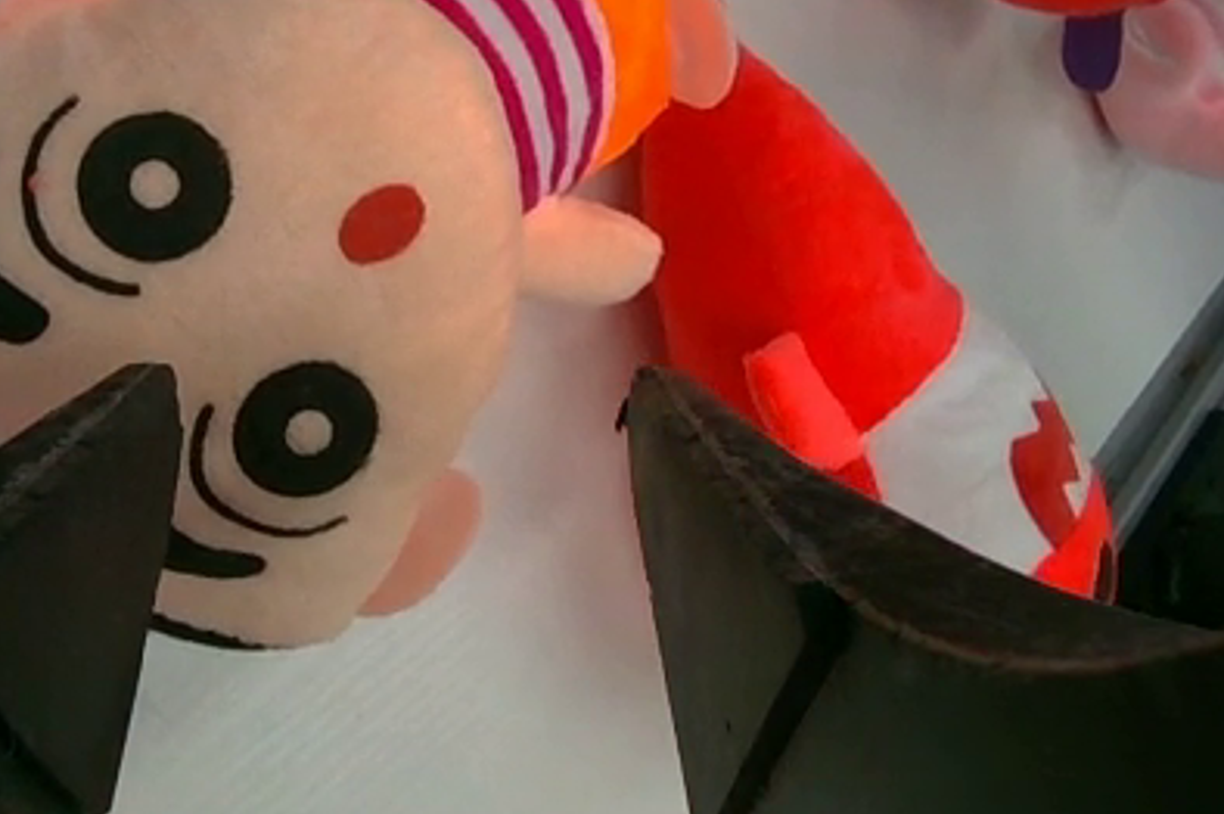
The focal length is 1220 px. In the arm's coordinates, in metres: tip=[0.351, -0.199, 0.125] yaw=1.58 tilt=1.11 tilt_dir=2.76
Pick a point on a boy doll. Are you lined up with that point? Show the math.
Boy doll: at (225, 268)
Spot straight below the gripper: (284, 380)
Gap right in the image ≈ -0.009 m
Gap up in the image ≈ 0.016 m
Image right, in the arm's axes = (cos(yaw), sin(yaw)) = (cos(1.58), sin(1.58)) = (-0.009, 1.000)
Image up, in the arm's axes = (-sin(yaw), cos(yaw)) = (-1.000, -0.009)
Move = gap right × image right + gap up × image up = -0.009 × (-0.009, 1.000) + 0.016 × (-1.000, -0.009) = (-0.016, -0.009) m
Target = tip + move = (0.351, -0.199) + (-0.016, -0.009) = (0.335, -0.208) m
Length of the move = √((-0.016)² + (-0.009)²) = 0.018 m
Lined up (within 0.02 m)? 0.018 < 0.02, so yes
